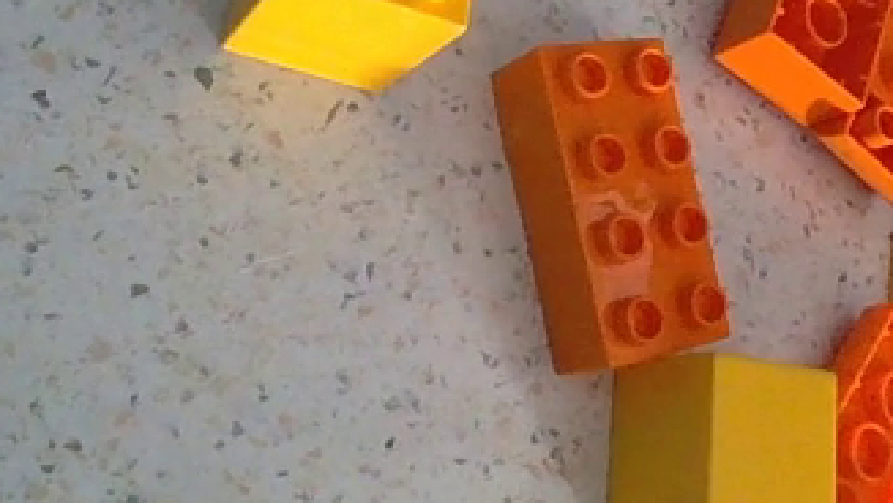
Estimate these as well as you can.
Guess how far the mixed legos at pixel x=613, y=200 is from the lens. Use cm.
It's 20.7 cm away.

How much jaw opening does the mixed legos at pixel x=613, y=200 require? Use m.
Somewhere near 0.036 m.

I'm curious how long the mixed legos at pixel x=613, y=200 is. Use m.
I make the mixed legos at pixel x=613, y=200 about 0.062 m.

